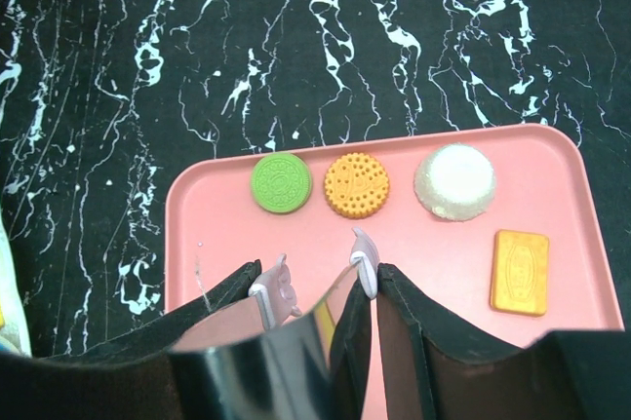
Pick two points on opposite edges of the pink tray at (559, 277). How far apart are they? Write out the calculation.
True size ≈ 30.8 cm
Opposite edges: (165, 274), (598, 226)
Size in the image = √((598 − 165)² + (274 − 226)²) = 436 px
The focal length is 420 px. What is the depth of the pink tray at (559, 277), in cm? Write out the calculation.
Distance = focal length × true size ÷ size in the image = 420 × 30.8 ÷ 436 = 29.7 cm
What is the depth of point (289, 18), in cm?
36.4
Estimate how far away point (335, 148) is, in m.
0.316
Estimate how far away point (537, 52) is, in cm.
33.9
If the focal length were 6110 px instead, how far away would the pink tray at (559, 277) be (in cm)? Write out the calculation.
Distance = focal length × true size ÷ size in the image = 6110 × 30.8 ÷ 436 = 431.6 cm
